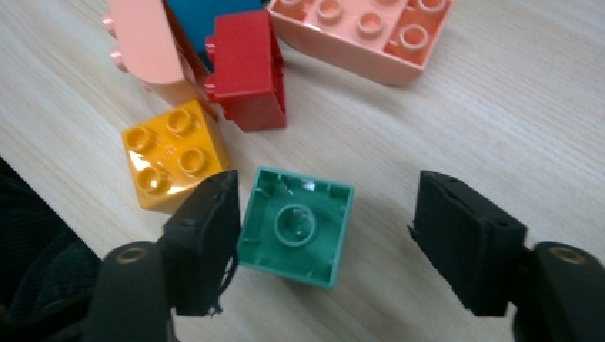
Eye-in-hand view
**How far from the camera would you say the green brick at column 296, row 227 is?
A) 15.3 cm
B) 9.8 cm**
B

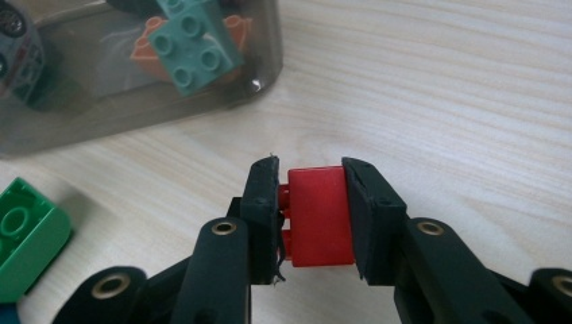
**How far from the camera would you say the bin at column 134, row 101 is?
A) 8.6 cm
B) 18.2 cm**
B

